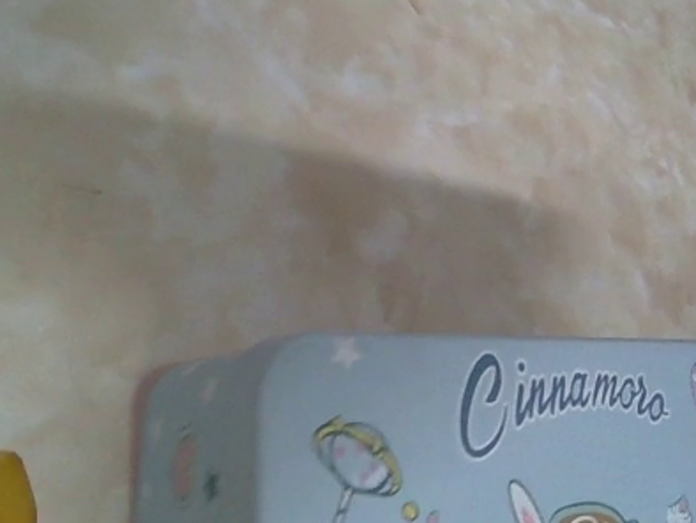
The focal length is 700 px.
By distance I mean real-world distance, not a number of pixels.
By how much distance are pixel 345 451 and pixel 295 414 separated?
0.042ft

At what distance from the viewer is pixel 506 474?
158 millimetres

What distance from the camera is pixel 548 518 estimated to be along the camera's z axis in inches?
6.46

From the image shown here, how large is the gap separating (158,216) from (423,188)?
10.5 cm

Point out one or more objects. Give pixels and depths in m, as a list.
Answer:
- single tin (525, 518): 0.160 m

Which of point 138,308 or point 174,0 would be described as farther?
point 174,0

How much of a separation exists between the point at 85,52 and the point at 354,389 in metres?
0.128

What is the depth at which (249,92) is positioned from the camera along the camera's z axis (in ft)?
0.744

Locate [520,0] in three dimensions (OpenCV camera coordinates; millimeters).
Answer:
(81, -123, 321)

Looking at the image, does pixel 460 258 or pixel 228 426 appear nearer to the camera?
pixel 228 426

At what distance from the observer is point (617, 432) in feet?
0.603

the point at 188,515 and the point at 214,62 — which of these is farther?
the point at 214,62

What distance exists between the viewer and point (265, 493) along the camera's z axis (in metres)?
0.126

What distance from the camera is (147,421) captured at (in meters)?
0.179

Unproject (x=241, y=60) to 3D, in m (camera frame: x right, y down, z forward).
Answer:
(-0.035, -0.066, 0.227)

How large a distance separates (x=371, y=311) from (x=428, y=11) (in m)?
0.130

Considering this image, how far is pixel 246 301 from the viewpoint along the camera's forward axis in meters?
0.214

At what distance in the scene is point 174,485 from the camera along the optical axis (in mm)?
160
